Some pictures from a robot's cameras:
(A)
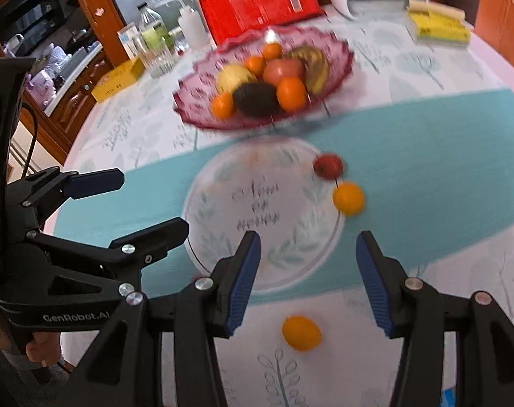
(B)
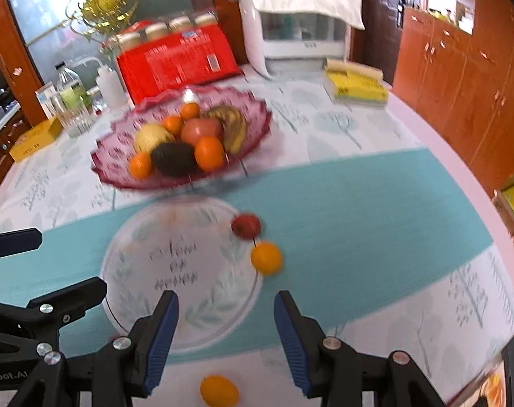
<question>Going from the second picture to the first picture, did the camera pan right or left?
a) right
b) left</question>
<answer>b</answer>
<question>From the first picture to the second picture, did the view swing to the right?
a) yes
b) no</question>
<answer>a</answer>
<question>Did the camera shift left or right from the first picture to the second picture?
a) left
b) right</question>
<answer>b</answer>
